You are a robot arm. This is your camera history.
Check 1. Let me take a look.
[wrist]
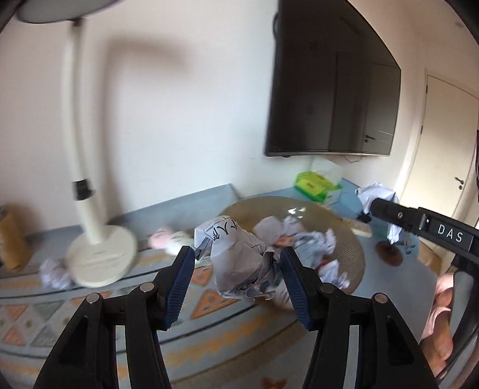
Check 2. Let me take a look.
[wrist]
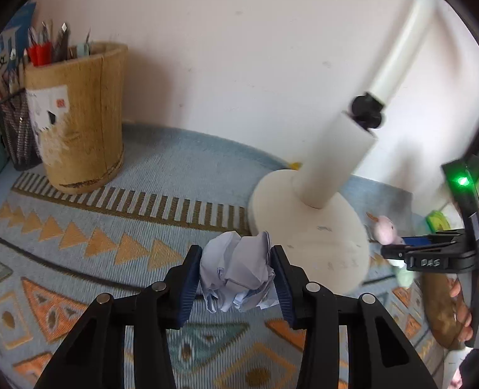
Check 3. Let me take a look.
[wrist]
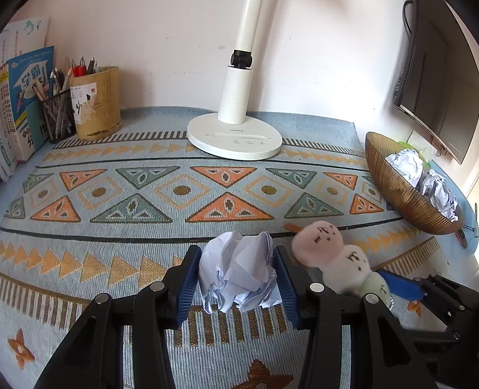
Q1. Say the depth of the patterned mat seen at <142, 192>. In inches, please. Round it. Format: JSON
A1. {"answer_in": 7}

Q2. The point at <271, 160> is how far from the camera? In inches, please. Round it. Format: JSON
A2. {"answer_in": 11}

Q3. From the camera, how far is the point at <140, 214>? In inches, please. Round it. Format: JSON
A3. {"answer_in": 6}

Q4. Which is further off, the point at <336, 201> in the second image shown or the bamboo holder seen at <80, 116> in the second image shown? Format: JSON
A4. {"answer": "point at <336, 201> in the second image shown"}

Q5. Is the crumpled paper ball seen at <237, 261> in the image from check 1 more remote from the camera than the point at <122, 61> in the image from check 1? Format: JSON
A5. {"answer": false}

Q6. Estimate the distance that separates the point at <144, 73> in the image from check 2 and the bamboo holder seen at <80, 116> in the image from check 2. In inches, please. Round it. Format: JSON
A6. {"answer_in": 4}

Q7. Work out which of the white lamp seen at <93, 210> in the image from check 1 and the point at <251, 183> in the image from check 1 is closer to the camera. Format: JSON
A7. {"answer": "white lamp seen at <93, 210> in the image from check 1"}

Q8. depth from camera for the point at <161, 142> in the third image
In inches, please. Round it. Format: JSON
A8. {"answer_in": 10}

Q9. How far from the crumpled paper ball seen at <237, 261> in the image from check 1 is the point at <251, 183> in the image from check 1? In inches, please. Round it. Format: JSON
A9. {"answer_in": 18}

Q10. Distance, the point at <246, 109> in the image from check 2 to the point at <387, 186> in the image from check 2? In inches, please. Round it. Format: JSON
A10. {"answer_in": 13}

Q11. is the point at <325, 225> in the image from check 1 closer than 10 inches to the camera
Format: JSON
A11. {"answer": false}

